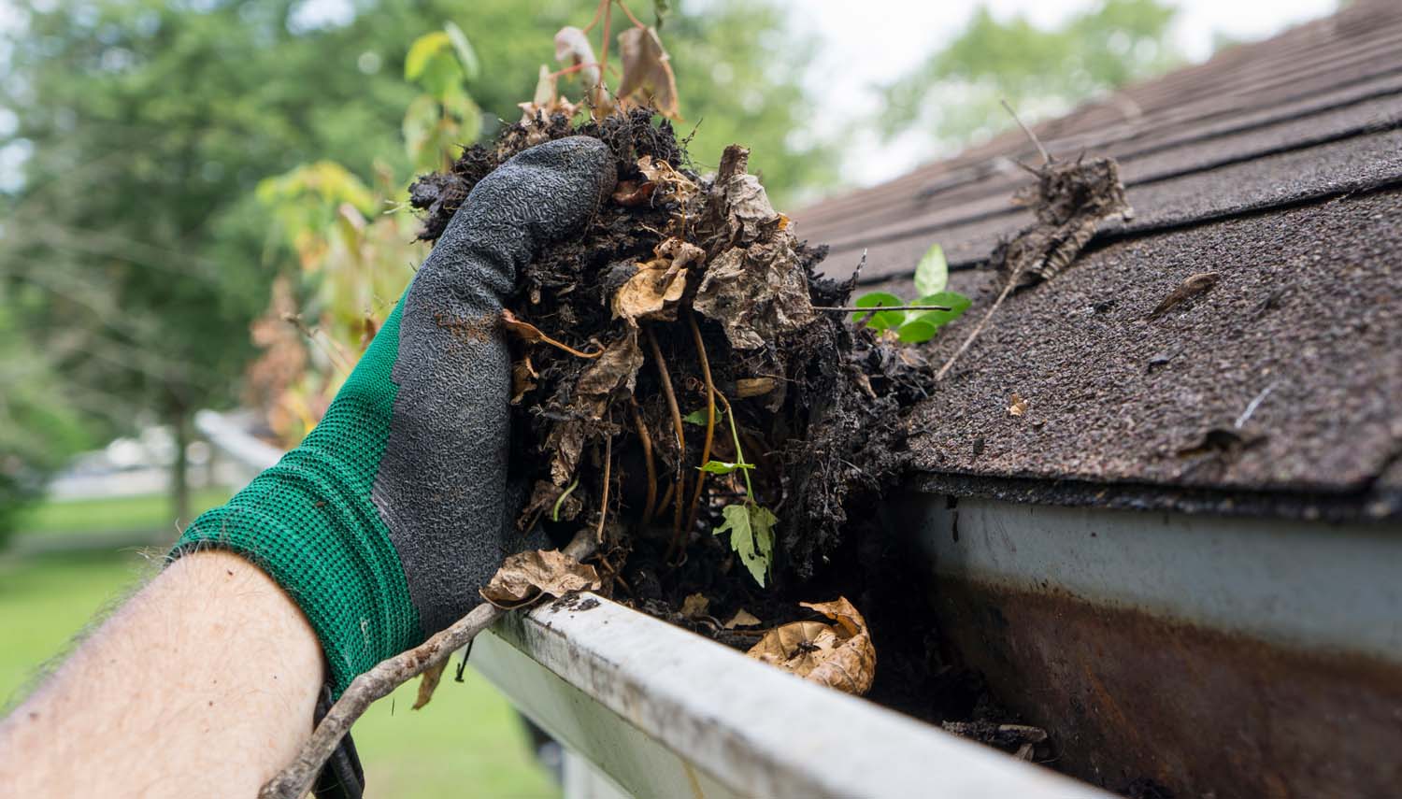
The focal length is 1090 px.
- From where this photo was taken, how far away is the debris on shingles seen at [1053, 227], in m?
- Roughly 0.466 metres from the viewpoint.
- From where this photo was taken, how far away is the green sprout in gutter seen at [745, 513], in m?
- Roughly 0.355 metres from the viewpoint.
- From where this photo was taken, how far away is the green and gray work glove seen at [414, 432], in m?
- Roughly 0.354 metres from the viewpoint.
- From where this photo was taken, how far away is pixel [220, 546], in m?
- Roughly 0.335 metres from the viewpoint.
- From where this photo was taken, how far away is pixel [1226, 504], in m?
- Roughly 0.240 metres from the viewpoint.
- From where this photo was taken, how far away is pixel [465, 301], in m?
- Roughly 0.362 metres from the viewpoint.
